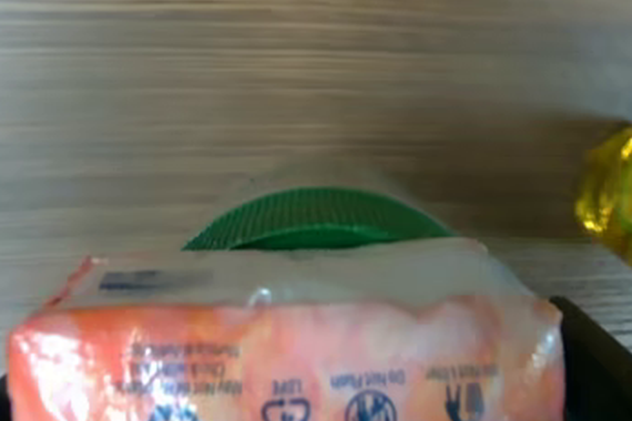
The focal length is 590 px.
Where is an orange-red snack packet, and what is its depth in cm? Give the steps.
Pixel: (376, 349)
Edge pixels: (10, 347), (560, 347)
Size in the image = 560 - 10 = 550 px
Actual size ≈ 5.9 cm
Distance from the camera = focal length · actual size / size in the image = 590 · 5.9 / 550 = 6.3 cm
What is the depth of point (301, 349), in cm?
6.1
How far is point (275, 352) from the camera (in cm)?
6.1
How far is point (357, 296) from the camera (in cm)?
6.4
